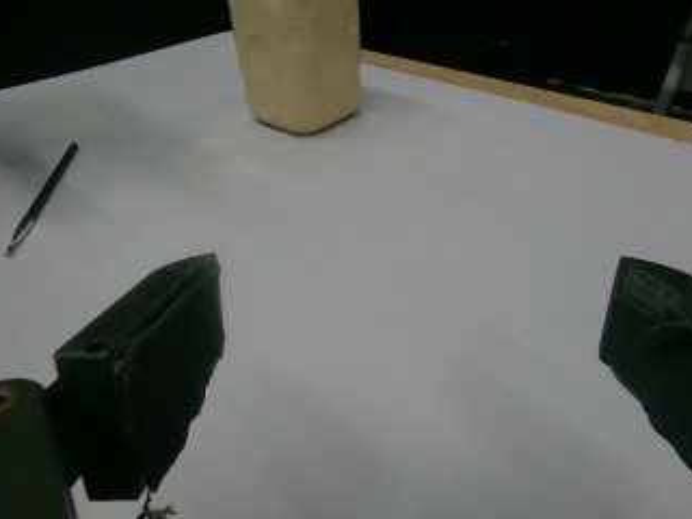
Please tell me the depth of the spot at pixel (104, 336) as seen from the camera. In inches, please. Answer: 2.7 in
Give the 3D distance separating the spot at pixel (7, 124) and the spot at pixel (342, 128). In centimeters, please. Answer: 32.3 cm
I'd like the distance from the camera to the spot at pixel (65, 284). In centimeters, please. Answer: 26.8 cm
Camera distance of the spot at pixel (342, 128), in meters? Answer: 0.408 m
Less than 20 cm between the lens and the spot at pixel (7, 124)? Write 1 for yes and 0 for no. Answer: 0
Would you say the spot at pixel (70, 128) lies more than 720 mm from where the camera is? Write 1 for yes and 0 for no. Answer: 0
